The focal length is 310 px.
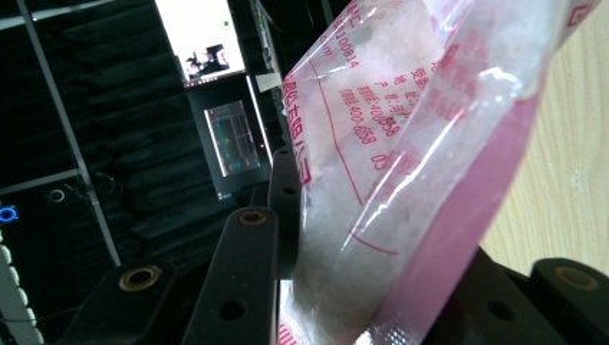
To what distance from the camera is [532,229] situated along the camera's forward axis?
0.939ft

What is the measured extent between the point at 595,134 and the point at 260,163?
1.894 metres

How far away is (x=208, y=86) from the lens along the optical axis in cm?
190.3

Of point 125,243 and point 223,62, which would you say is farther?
point 125,243

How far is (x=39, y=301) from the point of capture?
262.0cm

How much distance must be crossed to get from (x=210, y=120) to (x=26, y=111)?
171.7cm

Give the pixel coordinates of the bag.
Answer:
(401, 178)

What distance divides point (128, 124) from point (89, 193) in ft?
2.158

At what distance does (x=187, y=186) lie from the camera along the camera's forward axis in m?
2.662

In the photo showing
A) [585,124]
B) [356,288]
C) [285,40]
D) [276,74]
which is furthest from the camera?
[276,74]

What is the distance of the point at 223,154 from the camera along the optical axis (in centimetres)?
202.8

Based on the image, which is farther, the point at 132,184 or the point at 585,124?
the point at 132,184

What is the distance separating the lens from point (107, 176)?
2.588 m

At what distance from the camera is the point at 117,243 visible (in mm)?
2672

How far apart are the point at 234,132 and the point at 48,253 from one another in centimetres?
203.0

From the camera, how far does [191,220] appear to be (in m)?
2.701

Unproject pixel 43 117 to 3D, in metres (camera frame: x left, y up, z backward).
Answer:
(2.100, 0.448, -2.493)

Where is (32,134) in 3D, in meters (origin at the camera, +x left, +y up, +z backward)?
(2.193, 0.309, -2.494)
